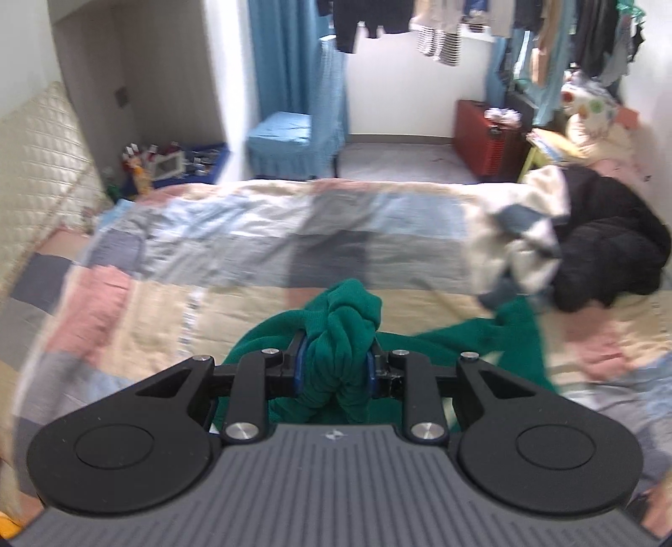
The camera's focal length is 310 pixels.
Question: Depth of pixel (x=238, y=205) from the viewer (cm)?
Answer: approximately 86.2 cm

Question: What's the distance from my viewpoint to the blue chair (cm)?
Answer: approximately 149.5 cm

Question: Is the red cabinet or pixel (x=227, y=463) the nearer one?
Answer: pixel (x=227, y=463)

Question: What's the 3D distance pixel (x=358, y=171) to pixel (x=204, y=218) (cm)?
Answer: approximately 146.7 cm

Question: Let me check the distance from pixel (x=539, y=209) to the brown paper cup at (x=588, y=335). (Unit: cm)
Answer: not in view

